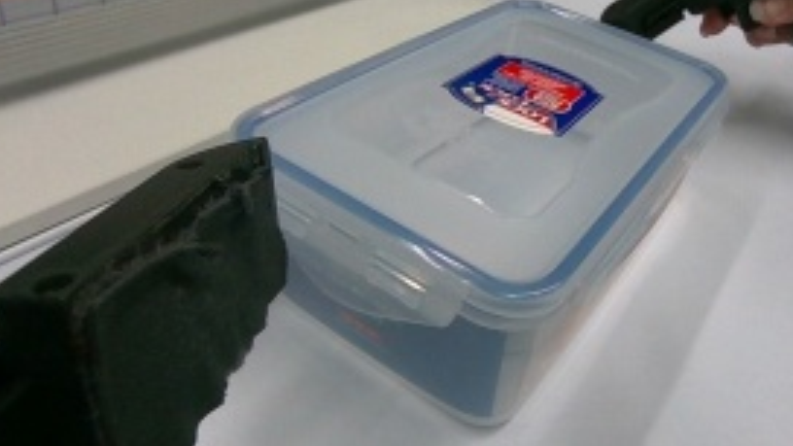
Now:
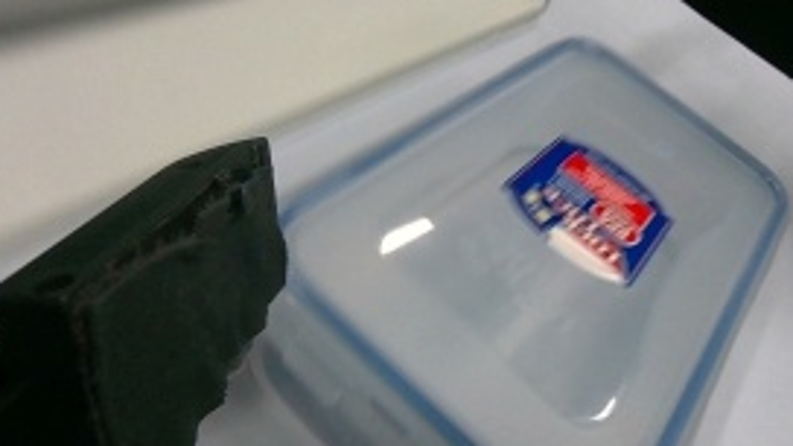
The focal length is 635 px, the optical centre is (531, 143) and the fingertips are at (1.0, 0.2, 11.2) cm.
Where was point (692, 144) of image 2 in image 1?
[627, 52]
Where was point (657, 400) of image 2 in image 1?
[590, 203]
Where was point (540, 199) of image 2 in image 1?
[476, 90]
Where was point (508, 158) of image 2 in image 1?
[449, 71]
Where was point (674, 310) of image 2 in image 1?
[607, 150]
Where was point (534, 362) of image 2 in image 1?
[472, 184]
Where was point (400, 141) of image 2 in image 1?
[354, 71]
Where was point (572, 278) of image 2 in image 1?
[507, 133]
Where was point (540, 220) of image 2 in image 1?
[476, 101]
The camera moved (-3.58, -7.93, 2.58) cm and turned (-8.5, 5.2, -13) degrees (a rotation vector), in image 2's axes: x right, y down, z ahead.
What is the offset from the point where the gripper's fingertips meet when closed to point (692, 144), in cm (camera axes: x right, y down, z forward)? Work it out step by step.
Same point in image 1: (627, 52)
Lens distortion: small
Corrected for the turn = (627, 52) rotated by (8.5, -5.2, 13) degrees = (600, -26)
Disparity in y = -26 − 144 = -170 px
Pixels from centre = -26 − 143 = -169 px
Depth = (focal length × move down − pixels from centre × move ahead) ÷ disparity = (635 × (-7.93) − (-169) × 2.58) ÷ (-170) = (-5035.55 − (-436.02)) ÷ (-170) = -4599.53 ÷ (-170) = 27.1 cm
Right of the camera = (x − centre x) × depth ÷ focal length = (692 − 531) × 27.1 ÷ 635 = 6.9 cm
Down from the camera = (y − centre y) × depth ÷ focal length = (144 − 143) × 27.1 ÷ 635 = 0.0 cm
Offset = (right, down, depth) − fingertips = (6.9, 0.0, 27.1) − (1.0, 0.2, 11.2) = (5.9, -0.2, 15.9) cm
Between the fingers? no
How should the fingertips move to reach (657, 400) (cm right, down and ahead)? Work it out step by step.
Same point in image 1: (590, 203)
Lens distortion: small
Corrected for the turn = (590, 203) rotated by (8.5, -5.2, 13) degrees = (528, 114)
Disparity in y = 114 − 400 = -286 px
Pixels from centre = 114 − 143 = -29 px
Depth = (focal length × move down − pixels from centre × move ahead) ÷ disparity = (635 × (-7.93) − (-29) × 2.58) ÷ (-286) = (-5035.55 − (-74.82)) ÷ (-286) = -4960.73 ÷ (-286) = 17.3 cm
Right of the camera = (x − centre x) × depth ÷ focal length = (657 − 531) × 17.3 ÷ 635 = 3.4 cm
Down from the camera = (y − centre y) × depth ÷ focal length = (400 − 143) × 17.3 ÷ 635 = 7.0 cm
Offset = (right, down, depth) − fingertips = (3.4, 7.0, 17.3) − (1.0, 0.2, 11.2) = (2.4, 6.8, 6.1) cm
Between the fingers? no
